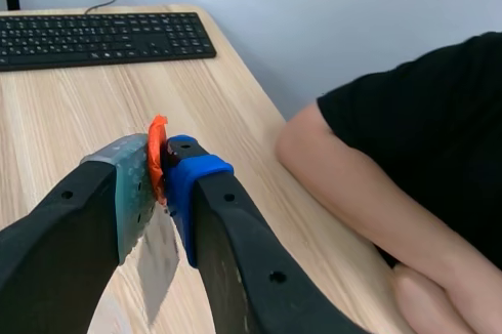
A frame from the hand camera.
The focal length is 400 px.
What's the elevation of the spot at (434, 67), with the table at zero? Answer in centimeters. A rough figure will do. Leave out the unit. 19
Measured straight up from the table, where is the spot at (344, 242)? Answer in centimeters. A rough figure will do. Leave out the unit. 0
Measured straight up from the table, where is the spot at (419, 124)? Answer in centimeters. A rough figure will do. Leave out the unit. 15
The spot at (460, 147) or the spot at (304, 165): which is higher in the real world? spot at (460, 147)
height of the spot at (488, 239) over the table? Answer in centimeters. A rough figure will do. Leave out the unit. 10
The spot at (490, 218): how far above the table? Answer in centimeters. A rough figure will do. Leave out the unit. 12
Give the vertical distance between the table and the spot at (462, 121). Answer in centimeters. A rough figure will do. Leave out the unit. 17
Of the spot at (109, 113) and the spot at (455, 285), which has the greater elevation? spot at (455, 285)
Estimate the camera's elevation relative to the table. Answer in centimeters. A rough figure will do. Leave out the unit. 42
